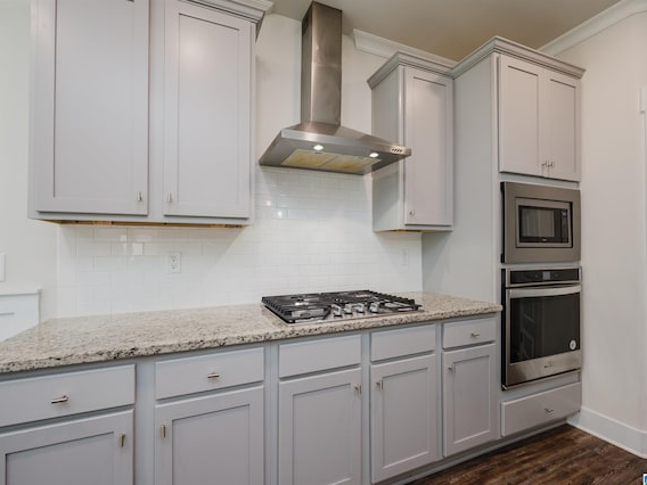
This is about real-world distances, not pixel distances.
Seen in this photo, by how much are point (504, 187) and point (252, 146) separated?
161cm

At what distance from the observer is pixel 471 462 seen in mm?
2006

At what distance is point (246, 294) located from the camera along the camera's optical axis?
2.02 meters

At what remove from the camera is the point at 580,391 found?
2395 millimetres

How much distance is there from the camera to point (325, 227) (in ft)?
7.51

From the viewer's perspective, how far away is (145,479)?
120 cm

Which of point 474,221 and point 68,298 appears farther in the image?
point 474,221

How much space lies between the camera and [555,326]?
88.8 inches

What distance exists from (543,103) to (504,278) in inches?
50.2

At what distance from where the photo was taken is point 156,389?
121cm

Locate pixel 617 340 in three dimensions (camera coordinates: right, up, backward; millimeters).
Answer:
(1997, -672, -2225)

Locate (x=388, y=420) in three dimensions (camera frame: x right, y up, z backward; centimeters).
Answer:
(35, -96, -169)

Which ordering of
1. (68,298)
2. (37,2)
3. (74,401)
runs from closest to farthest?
(74,401)
(37,2)
(68,298)

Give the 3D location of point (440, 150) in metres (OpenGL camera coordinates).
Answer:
(0.85, 0.68, -2.33)

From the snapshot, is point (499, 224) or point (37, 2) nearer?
point (37, 2)

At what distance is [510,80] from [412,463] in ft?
8.00

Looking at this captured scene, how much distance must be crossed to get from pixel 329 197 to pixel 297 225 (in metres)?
0.33

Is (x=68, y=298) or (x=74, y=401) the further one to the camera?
(x=68, y=298)

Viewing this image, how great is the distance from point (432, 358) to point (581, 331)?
1.41 meters

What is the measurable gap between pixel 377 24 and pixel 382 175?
43.4 inches

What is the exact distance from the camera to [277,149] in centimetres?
178

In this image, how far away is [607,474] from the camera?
75.2 inches

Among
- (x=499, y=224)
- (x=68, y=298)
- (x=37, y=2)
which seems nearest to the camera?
(x=37, y=2)
